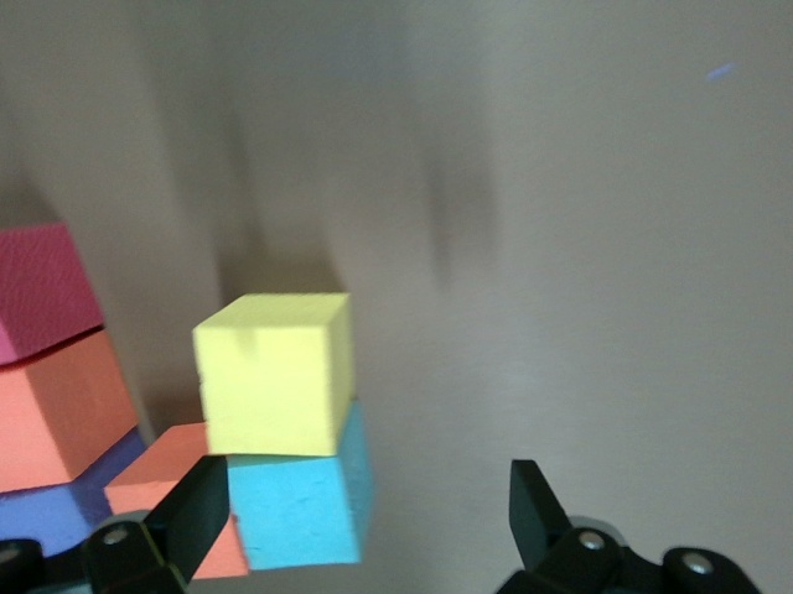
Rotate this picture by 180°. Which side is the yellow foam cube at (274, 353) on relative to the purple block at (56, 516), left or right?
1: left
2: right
1
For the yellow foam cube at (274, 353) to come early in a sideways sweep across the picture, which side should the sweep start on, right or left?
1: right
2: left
2
